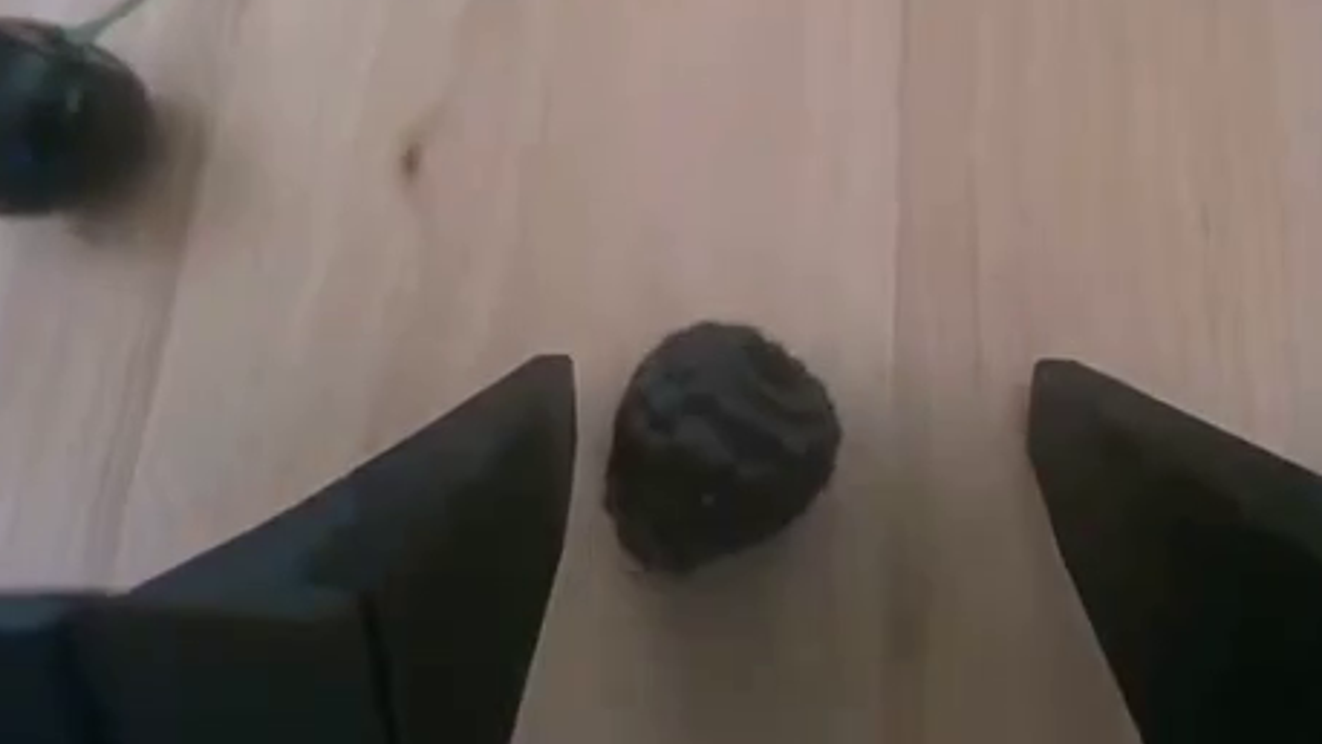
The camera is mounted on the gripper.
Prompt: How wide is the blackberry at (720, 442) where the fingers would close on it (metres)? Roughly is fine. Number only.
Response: 0.03

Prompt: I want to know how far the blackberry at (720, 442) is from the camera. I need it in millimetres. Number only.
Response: 95

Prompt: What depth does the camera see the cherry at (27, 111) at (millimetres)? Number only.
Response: 109

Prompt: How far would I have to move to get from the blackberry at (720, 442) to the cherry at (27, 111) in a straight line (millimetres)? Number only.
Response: 91

